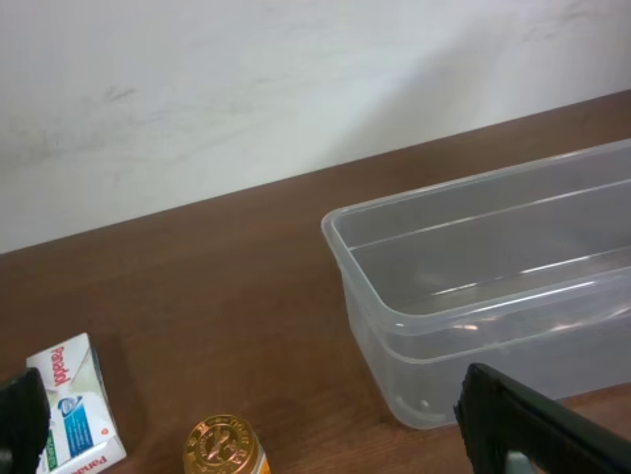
(1) If the gold-capped jar stays put, which way does the light-blue label go to reach it, right or left?
Solution: right
(2) In which horizontal direction in the image should the gripper be moved to line up with the white Panadol box seen at (x=86, y=449)?
Solution: left
(3) If the gripper moves 20 cm straight forward, do its fingertips overshoot the position level with the gold-capped jar? True or false?
Solution: True
